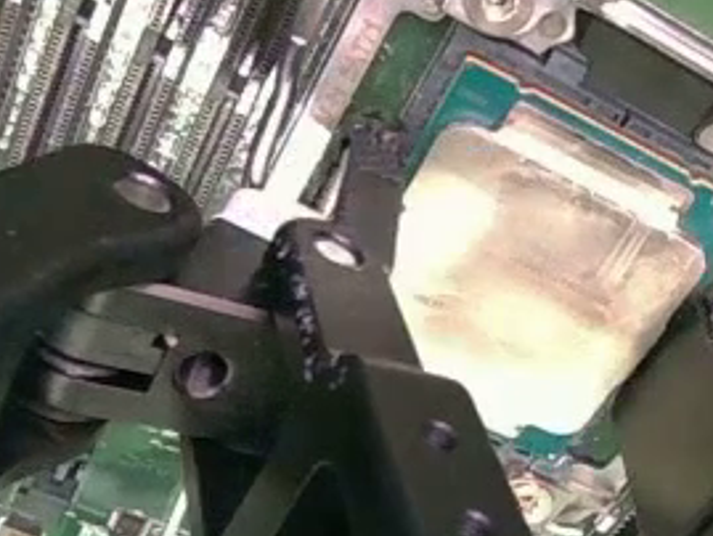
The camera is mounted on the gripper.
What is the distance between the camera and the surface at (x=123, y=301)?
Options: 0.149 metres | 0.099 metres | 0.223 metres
0.099 metres

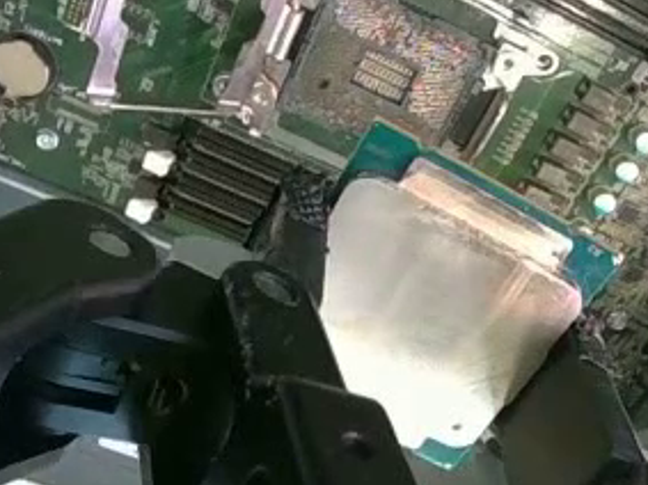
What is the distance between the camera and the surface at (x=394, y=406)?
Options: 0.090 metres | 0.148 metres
0.148 metres

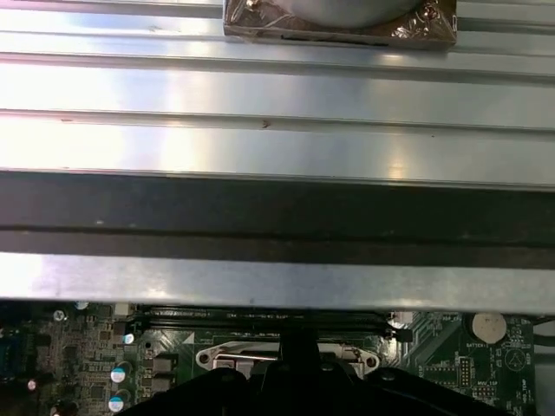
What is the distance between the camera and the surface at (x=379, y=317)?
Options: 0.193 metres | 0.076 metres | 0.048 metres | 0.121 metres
0.193 metres

